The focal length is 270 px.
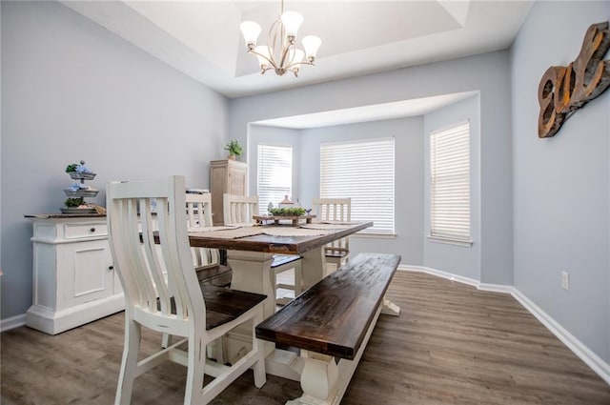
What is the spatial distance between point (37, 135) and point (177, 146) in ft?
5.08

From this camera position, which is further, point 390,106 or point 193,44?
point 390,106

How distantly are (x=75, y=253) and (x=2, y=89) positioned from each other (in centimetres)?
144

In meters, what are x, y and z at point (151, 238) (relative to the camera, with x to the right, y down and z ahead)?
(-0.65, 0.15, 1.13)

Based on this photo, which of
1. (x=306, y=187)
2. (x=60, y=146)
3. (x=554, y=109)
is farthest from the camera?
(x=306, y=187)

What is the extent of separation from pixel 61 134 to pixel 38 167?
368 mm

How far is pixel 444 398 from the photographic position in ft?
4.54

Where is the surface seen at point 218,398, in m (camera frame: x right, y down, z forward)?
(-0.44, 1.01, 1.38)

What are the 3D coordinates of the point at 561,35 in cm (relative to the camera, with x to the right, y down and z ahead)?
(200, -130, 209)

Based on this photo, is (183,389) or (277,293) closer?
(183,389)

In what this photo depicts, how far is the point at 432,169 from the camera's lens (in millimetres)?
4086

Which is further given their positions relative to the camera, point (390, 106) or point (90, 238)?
point (390, 106)

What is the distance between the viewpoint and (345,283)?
181 cm

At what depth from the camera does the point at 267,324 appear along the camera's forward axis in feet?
3.88

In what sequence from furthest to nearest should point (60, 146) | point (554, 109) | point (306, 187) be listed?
point (306, 187), point (60, 146), point (554, 109)

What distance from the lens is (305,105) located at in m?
4.29

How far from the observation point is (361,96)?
154 inches

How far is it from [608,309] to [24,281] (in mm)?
4214

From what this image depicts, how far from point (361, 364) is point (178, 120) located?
12.2ft

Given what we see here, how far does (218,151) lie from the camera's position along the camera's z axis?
4590 millimetres

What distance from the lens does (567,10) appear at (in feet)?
6.56

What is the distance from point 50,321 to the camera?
208 centimetres

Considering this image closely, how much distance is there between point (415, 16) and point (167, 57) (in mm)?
3029
